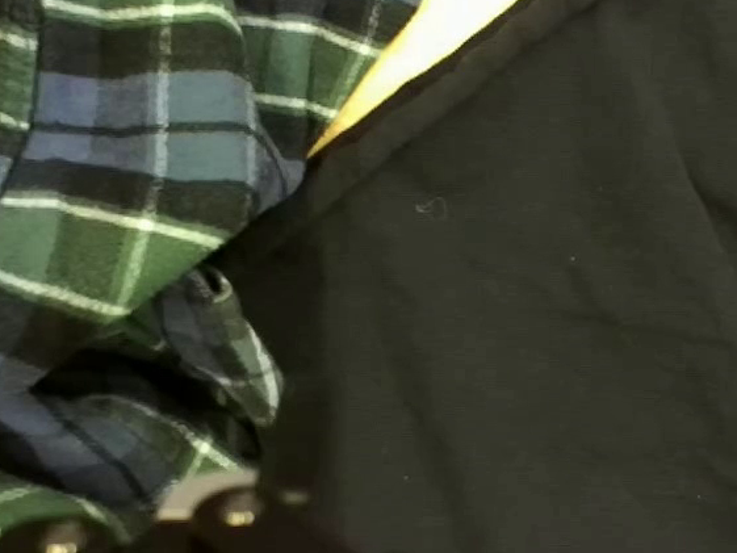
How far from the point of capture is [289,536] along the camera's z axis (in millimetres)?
109

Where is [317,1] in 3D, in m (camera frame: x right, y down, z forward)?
(-0.016, -0.089, 0.319)

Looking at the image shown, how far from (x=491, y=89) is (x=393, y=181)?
0.154 ft

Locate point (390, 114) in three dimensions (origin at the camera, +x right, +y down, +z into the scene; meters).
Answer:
(0.008, -0.054, 0.326)

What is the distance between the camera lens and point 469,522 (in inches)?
12.55

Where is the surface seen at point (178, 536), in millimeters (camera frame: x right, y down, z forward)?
(-23, 31, 116)

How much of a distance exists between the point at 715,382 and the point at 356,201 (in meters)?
0.14

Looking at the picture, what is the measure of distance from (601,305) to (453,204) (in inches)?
2.44

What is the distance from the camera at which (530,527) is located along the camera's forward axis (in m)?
0.32

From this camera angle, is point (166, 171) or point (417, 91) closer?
point (166, 171)

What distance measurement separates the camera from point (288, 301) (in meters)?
0.32

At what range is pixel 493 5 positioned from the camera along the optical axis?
1.102 feet

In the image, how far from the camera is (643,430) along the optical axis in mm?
329

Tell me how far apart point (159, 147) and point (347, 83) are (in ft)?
0.26

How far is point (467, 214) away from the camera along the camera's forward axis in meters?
0.33

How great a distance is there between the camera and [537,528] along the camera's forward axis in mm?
321

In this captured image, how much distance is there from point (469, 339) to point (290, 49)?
0.11 m

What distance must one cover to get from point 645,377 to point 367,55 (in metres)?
0.15

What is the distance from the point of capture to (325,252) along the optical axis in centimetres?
32.4
